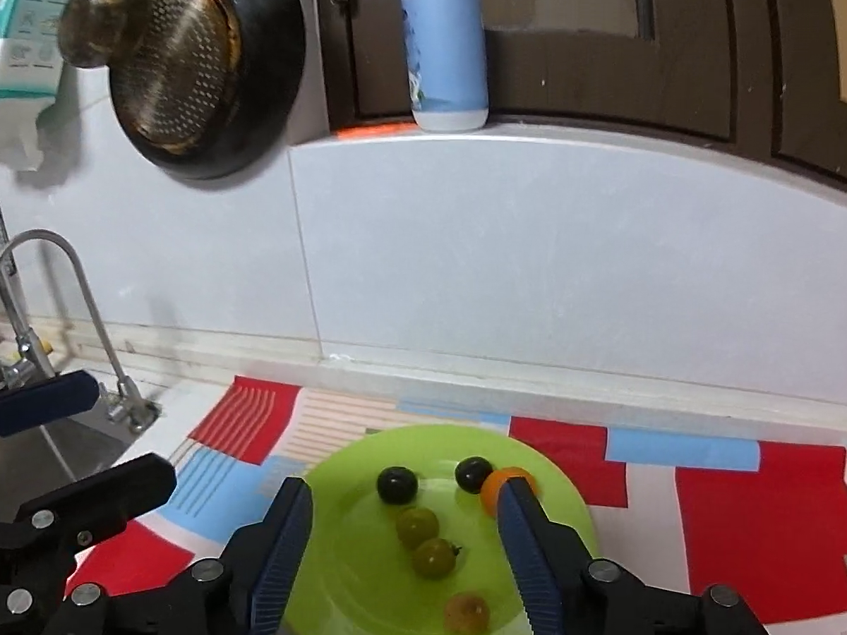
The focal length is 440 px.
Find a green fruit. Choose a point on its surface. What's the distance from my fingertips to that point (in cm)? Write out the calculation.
Where the fingertips would meet: at (408, 489), depth ≈ 12.9 cm
Green fruit: at (416, 525), depth ≈ 27.1 cm
Forward = object depth - fingertip depth = 27.1 - 12.9 = 14.2 cm
Right of the fingertips ≈ 0.6 cm
Down from the fingertips ≈ 6.6 cm
Straight-line distance = sqrt(forward^2 + right^2 + down^2) = sqrt(14.2^2 + 0.6^2 + 6.6^2) = 15.7 cm
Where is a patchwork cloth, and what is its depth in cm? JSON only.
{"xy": [717, 513], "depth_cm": 26.7}
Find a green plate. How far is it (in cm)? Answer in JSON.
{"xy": [361, 608], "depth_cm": 24.2}
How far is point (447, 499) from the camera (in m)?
0.31
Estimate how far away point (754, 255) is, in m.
0.24
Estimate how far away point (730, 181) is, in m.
0.22
